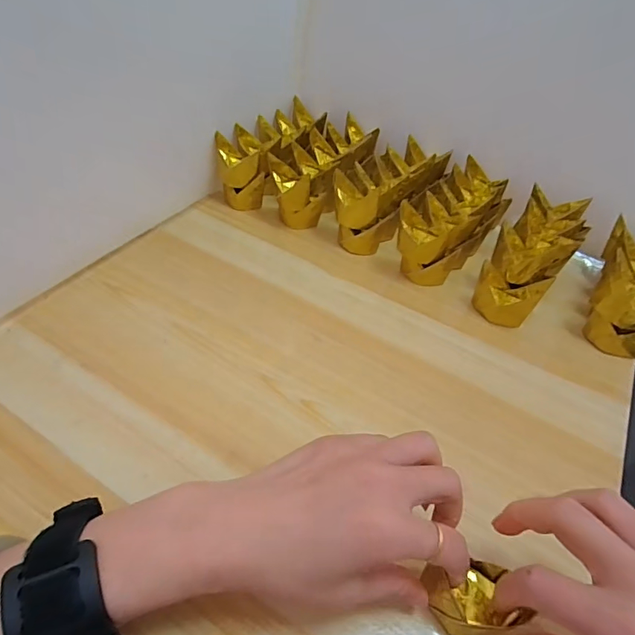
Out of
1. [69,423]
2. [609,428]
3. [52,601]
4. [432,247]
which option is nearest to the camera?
[52,601]

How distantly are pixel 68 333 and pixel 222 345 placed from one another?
0.120 metres

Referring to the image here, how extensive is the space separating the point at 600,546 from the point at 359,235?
33.4 centimetres

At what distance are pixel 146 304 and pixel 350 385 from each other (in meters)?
0.187

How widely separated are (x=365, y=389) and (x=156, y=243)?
0.254m

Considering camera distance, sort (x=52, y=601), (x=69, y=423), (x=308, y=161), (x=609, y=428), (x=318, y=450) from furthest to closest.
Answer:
(x=308, y=161) > (x=609, y=428) > (x=69, y=423) > (x=318, y=450) > (x=52, y=601)

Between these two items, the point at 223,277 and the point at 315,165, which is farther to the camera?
the point at 315,165

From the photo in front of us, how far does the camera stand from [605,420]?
1.164 ft

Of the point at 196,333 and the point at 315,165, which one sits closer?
the point at 196,333

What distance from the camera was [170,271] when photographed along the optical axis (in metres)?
0.429

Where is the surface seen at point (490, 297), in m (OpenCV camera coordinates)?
(0.158, -0.018, 0.420)

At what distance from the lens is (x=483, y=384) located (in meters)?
0.367

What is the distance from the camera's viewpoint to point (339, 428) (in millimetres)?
329

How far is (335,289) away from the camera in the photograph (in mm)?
434

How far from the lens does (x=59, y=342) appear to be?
0.355 m

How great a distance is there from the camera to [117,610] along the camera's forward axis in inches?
7.49

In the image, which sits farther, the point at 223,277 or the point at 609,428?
the point at 223,277

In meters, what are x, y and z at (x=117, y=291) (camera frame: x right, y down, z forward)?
(-0.175, -0.023, 0.404)

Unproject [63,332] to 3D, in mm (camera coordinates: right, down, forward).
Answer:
(-200, 12, 365)

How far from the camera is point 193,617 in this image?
9.41 inches

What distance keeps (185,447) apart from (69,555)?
112 mm

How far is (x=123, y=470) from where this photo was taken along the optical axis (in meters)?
0.288

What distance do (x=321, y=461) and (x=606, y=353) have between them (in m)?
0.312
